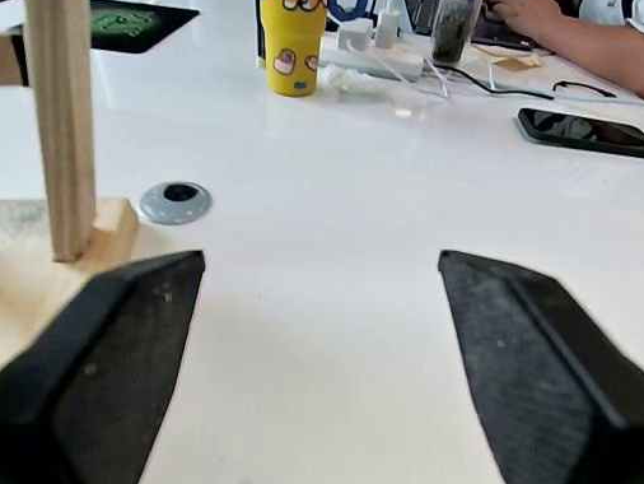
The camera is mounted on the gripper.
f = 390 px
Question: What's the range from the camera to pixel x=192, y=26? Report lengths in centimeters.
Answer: 73.8 cm.

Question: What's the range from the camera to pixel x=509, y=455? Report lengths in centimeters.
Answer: 6.9 cm.

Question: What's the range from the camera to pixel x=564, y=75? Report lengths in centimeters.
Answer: 69.9 cm.

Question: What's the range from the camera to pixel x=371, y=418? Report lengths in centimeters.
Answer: 21.1 cm.

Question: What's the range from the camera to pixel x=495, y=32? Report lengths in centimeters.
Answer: 84.2 cm.

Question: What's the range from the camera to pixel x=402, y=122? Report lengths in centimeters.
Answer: 50.5 cm.

